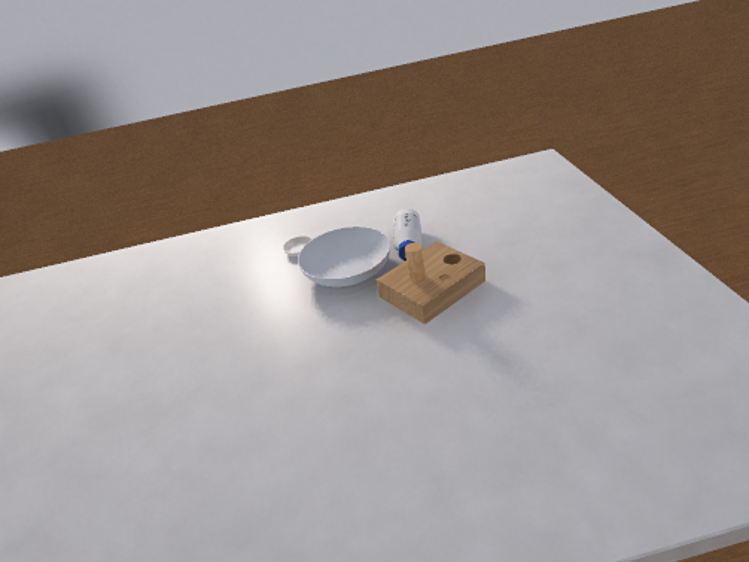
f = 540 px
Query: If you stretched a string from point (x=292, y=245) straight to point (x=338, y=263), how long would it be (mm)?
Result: 112mm
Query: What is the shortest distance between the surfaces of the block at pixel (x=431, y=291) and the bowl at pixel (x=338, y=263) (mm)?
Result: 20mm
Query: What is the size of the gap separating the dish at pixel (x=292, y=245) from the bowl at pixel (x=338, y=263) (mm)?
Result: 25mm
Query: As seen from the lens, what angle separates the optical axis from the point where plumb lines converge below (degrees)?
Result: 55°
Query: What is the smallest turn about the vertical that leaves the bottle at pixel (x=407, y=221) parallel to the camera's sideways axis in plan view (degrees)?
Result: 88°
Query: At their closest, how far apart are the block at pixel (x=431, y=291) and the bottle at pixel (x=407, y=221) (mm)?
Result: 12mm
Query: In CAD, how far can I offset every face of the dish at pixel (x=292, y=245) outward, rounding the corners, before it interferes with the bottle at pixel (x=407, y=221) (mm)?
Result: 137mm
